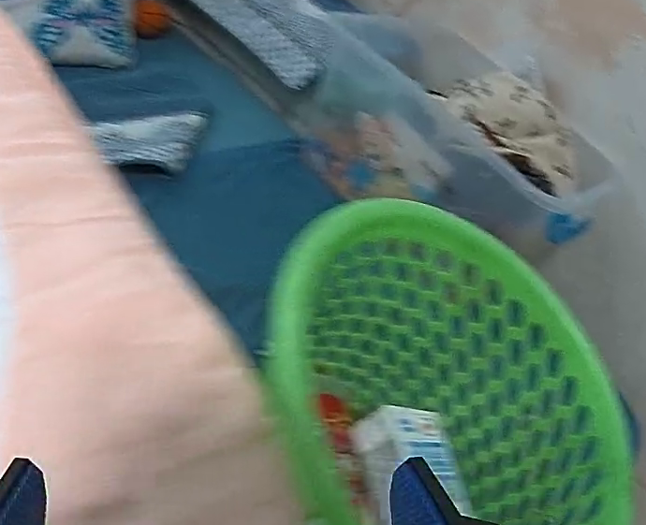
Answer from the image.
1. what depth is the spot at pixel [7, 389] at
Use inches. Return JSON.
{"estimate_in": 7.7}
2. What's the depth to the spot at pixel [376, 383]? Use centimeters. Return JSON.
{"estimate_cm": 46.8}
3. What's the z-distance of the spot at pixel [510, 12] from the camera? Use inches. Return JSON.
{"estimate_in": 35.1}
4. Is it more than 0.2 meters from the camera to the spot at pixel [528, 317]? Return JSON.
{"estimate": true}
